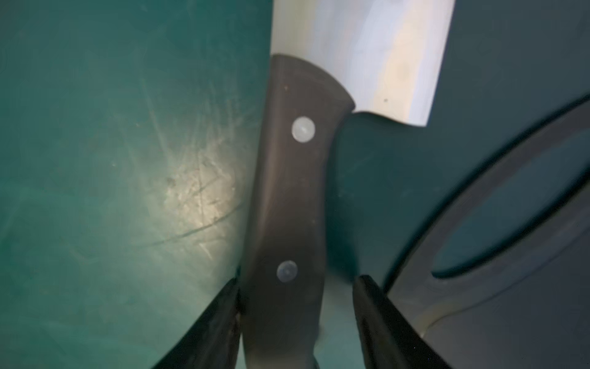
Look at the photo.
Input: Has the spot at (195, 335) got more than 2.6cm of space between it and the camera? (yes/no)
Output: yes
Input: Find out if the spot at (222, 160) is farther than 6cm from the camera
(yes/no)
Output: yes
Input: Quick one: depth of the spot at (85, 178)? (in cm)
Output: 7.9cm
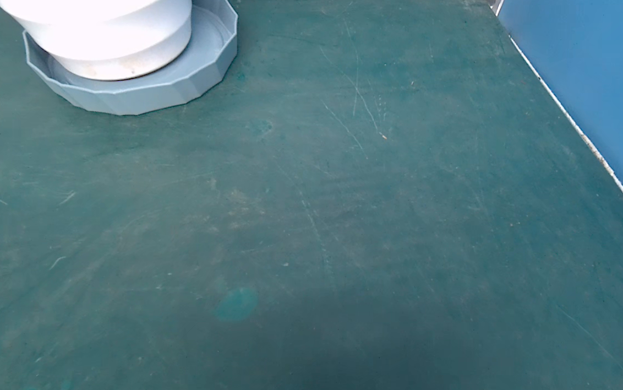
Input: Has the spot at (182, 136) got more than 11cm of space between it and the camera? (yes/no)
Output: yes
Input: Find out if the spot at (364, 255) is farther than 10cm from the camera
(yes/no)
Output: yes
Input: Quick one: depth of the spot at (195, 72)? (in cm)
Output: 25.4cm
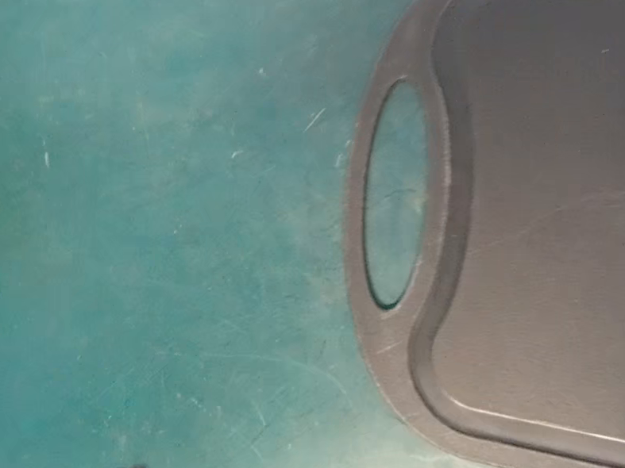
Input: Has the spot at (2, 170) got more than 85cm of space between it and the camera? (yes/no)
Output: no
Input: Find out if the spot at (537, 44) is farther than 30cm from the camera
(yes/no)
Output: no
Input: Quick one: depth of the spot at (234, 327)? (in cm)
Output: 27.3cm
